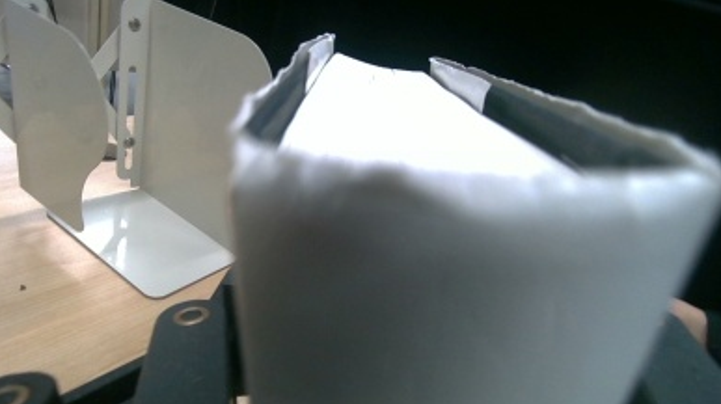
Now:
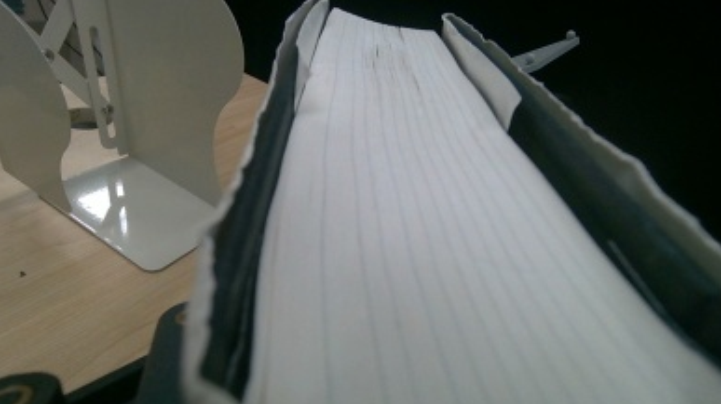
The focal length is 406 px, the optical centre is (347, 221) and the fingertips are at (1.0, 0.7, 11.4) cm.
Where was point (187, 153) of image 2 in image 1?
[199, 189]
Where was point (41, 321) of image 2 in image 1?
[37, 335]
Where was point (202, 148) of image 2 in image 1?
[215, 187]
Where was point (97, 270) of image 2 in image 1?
[99, 292]
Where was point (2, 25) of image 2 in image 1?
[58, 52]
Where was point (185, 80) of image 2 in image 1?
[211, 121]
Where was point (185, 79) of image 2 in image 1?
[211, 120]
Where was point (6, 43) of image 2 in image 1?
[59, 69]
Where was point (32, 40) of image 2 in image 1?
[88, 63]
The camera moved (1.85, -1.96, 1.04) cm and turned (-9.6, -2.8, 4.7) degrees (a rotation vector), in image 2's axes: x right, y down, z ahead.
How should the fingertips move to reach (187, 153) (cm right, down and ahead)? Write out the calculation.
Match in image 1: (199, 189)
Lens distortion: small
Corrected for the turn = (199, 189) rotated by (9.6, 2.8, -4.7) degrees = (213, 132)
Disparity in x = 213 - 187 = 26 px
Pixels from centre = 213 - 347 = -134 px
Depth = (focal length · move right - pixels from centre · move ahead) / disparity = (406 · 1.85 - (-134) · 1.04) / 26 = (751.1 - (-139.36)) / 26 = 890.46 / 26 = 34.2 cm
Right of the camera = (x - centre x) · depth / focal length = (187 - 347) · 34.2 / 406 = -13.5 cm
Down from the camera = (y - centre y) · depth / focal length = (153 - 221) · 34.2 / 406 = -5.7 cm
Offset = (right, down, depth) - fingertips = (-13.5, -5.7, 34.2) - (1.0, 0.7, 11.4) = (-14.5, -6.4, 22.8) cm
Between the fingers? no
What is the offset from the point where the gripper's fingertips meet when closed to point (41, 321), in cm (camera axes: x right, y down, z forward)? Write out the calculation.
Match in image 1: (37, 335)
Lens distortion: small
Corrected for the turn = (37, 335) rotated by (9.6, 2.8, -4.7) degrees = (84, 284)
Disparity in x = 84 - 41 = 43 px
Pixels from centre = 84 - 347 = -263 px
Depth = (focal length · move right - pixels from centre · move ahead) / disparity = (406 · 1.85 - (-263) · 1.04) / 43 = (751.1 - (-273.52)) / 43 = 1024.62 / 43 = 23.8 cm
Right of the camera ≈ -18.1 cm
Down from the camera ≈ 5.9 cm
Offset = (right, down, depth) - fingertips = (-18.1, 5.9, 23.8) - (1.0, 0.7, 11.4) = (-19.1, 5.2, 12.4) cm
Between the fingers? no
